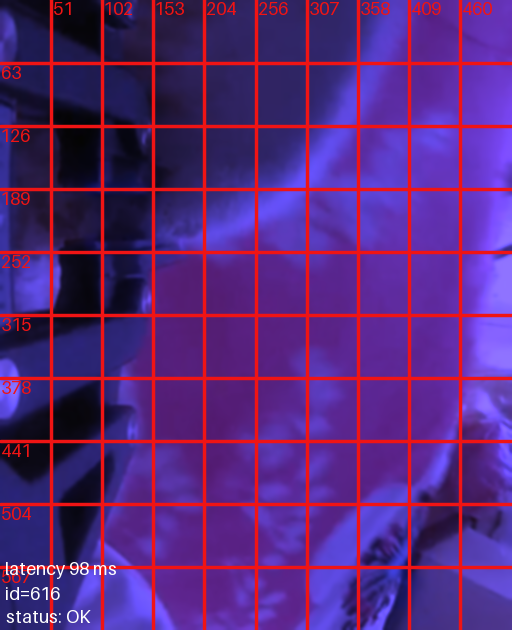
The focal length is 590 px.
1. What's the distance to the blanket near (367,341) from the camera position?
12.3 inches
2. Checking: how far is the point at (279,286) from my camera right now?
10.4 inches
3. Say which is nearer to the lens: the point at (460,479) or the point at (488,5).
The point at (488,5)
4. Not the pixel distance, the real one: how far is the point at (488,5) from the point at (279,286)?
8.6 inches
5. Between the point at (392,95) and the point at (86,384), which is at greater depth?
The point at (392,95)
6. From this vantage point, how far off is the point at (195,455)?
10.3 inches
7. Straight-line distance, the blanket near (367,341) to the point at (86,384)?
9.8 inches
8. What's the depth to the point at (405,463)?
14.6 inches
